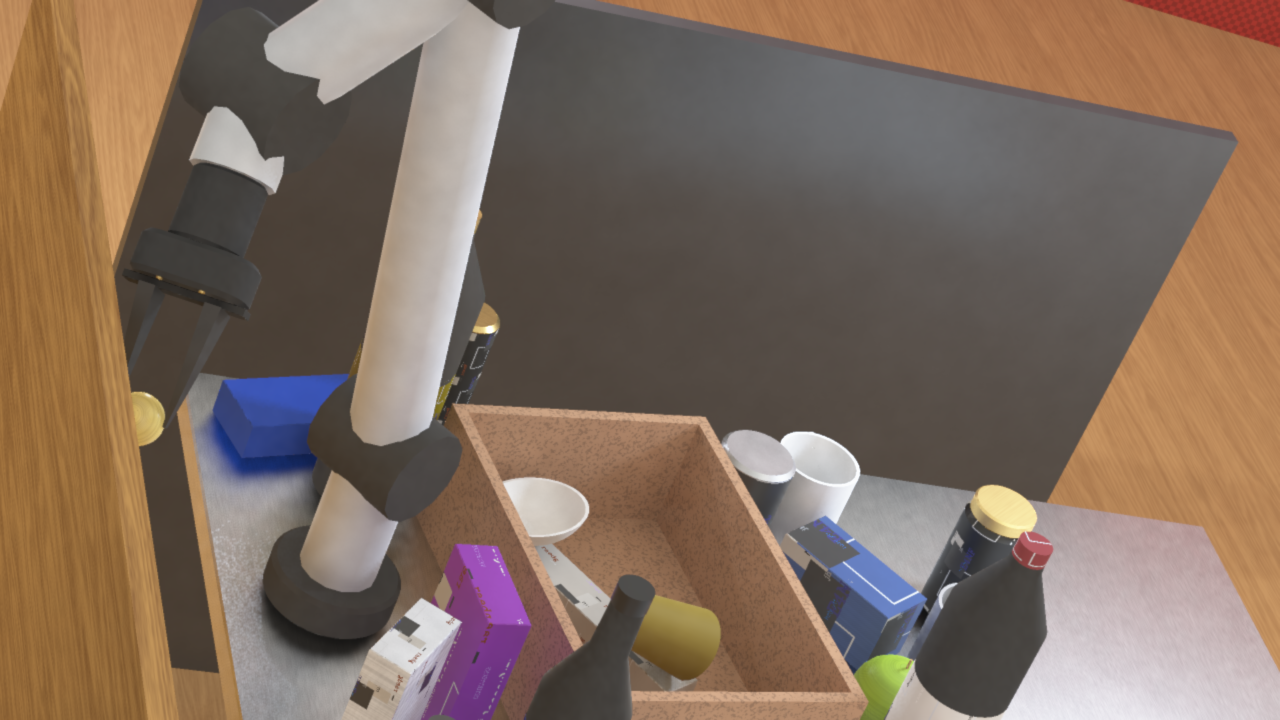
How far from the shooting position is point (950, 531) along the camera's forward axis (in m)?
3.242

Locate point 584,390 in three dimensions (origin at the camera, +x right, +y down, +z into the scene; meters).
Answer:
(-0.060, 0.033, 3.508)

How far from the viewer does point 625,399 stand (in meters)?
3.527

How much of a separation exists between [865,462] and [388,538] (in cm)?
100.9

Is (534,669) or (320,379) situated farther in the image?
(320,379)

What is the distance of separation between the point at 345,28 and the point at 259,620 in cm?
60.5

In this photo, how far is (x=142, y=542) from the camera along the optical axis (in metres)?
2.160

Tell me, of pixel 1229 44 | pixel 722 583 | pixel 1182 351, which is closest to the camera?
pixel 722 583

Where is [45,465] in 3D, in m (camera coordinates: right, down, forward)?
(-0.440, 0.078, 2.420)

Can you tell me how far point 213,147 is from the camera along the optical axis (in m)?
2.413

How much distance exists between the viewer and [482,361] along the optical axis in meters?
3.020

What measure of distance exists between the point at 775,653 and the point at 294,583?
1.419 feet

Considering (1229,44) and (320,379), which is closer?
(320,379)

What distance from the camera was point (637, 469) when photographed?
3.023m

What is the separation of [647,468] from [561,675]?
54.8 cm

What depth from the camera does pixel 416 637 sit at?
253.8cm

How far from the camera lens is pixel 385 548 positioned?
276.9 centimetres
